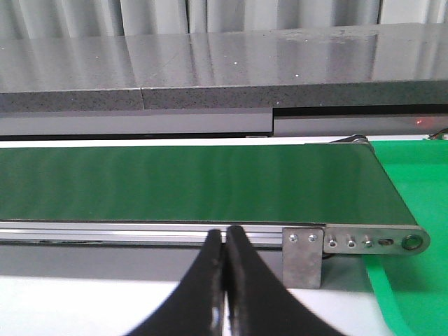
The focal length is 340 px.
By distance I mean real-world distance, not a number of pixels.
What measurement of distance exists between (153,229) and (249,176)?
0.371 ft

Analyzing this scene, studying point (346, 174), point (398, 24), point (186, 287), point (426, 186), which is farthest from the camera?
point (398, 24)

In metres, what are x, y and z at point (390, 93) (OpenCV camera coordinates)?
(0.261, -0.103, 0.538)

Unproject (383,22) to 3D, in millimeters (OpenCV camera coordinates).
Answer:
(492, -418, 1060)

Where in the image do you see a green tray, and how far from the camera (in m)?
(413, 202), 0.418 m

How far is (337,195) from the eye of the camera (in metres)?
0.319

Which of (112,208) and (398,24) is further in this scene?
(398,24)

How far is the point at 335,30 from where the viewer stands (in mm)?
992

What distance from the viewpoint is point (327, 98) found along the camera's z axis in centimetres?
55.2

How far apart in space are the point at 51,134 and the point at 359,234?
58.2 centimetres

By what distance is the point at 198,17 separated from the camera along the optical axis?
1.099 metres

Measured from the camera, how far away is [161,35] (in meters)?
1.101

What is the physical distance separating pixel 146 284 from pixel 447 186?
385mm

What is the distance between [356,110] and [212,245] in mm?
544

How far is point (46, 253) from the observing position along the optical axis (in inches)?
14.83

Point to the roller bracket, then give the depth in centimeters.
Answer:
(364, 241), 28.0 centimeters

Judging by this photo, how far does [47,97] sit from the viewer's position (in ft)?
1.975

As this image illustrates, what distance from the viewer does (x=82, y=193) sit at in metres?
0.348

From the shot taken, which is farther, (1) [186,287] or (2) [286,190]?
(2) [286,190]
